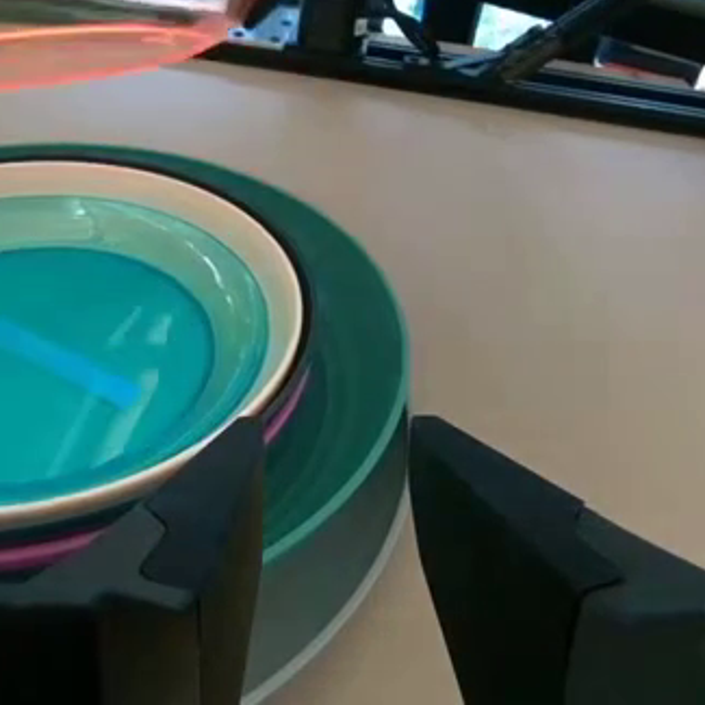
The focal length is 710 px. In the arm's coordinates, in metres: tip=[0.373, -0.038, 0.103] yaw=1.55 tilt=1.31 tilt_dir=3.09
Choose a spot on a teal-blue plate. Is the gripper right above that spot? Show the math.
Teal-blue plate: pixel (14, 367)
Spot straight below the gripper: below the image
Gap right in the image ~ -0.087 m
Gap up in the image ~ 0.105 m
Image right, in the arm's axes = (cos(yaw), sin(yaw)) = (cos(1.55), sin(1.55)) = (0.021, 1.000)
Image up, in the arm's axes = (-sin(yaw), cos(yaw)) = (-1.000, 0.021)
Move = gap right * image right + gap up * image up = -0.087 * (0.021, 1.000) + 0.105 * (-1.000, 0.021) = (-0.107, -0.085) m
New position = tip + move = (0.373, -0.038) + (-0.107, -0.085) = (0.266, -0.123) m
Distance to move = sqrt((-0.107)**2 + (-0.085)**2) = 0.137 m
Lined up (within 0.02 m)? 0.137 >= 0.02, so no
